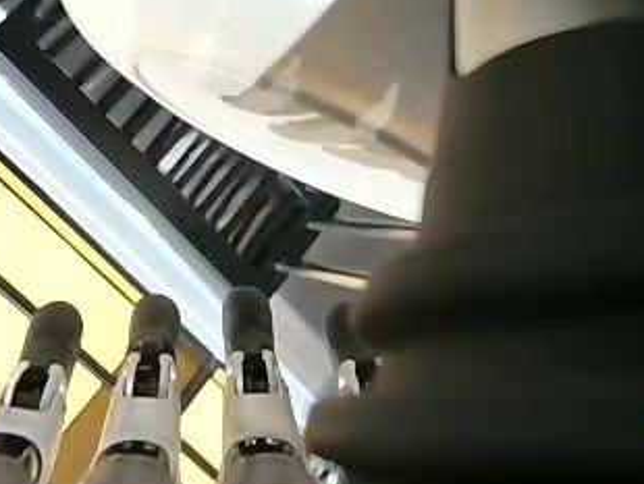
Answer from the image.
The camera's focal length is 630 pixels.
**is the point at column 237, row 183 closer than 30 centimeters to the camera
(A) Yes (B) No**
(B) No

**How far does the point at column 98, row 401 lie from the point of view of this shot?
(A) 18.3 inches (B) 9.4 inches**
(A) 18.3 inches

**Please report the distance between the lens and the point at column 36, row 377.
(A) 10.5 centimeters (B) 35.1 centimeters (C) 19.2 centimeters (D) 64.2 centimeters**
(A) 10.5 centimeters

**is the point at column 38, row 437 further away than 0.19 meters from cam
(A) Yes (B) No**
(B) No

